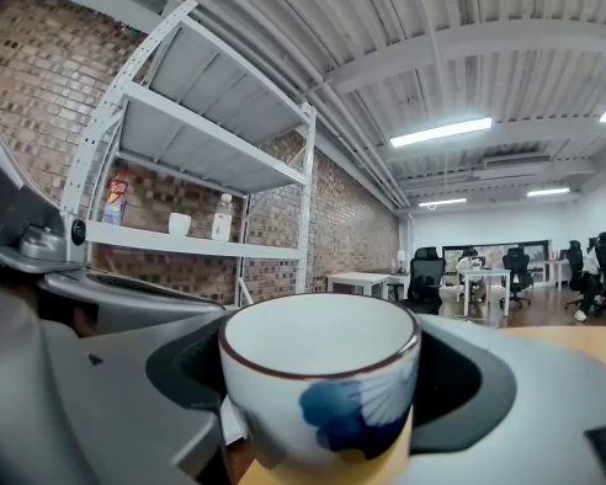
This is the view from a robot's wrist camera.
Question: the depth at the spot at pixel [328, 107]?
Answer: It's about 64.8 inches away.

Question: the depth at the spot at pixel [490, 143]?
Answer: It's about 62.0 inches away.

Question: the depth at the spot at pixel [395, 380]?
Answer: It's about 2.6 inches away.

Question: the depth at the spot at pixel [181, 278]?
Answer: It's about 42.0 inches away.

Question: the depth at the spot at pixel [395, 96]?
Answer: It's about 62.5 inches away.

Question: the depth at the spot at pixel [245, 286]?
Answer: It's about 50.3 inches away.

